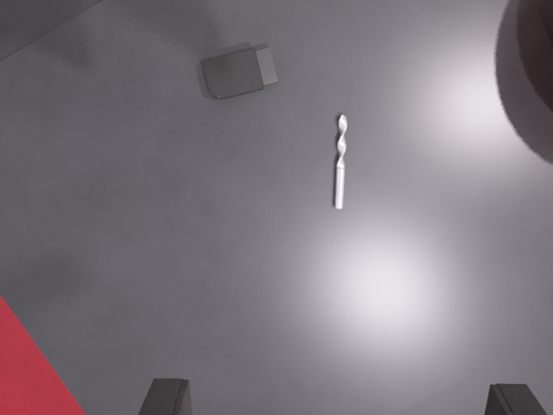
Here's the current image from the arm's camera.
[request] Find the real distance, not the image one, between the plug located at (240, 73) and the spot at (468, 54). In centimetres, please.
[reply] Looks like 15cm.
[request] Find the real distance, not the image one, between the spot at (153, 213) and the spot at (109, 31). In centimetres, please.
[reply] Looks like 12cm.
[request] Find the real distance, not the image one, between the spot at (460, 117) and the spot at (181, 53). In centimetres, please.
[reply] Looks like 19cm.
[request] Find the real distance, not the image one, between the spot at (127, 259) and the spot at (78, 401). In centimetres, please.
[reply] Looks like 12cm.
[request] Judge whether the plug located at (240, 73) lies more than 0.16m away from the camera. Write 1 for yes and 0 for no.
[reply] 1
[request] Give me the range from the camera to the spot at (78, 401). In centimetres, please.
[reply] It's roughly 36cm from the lens.
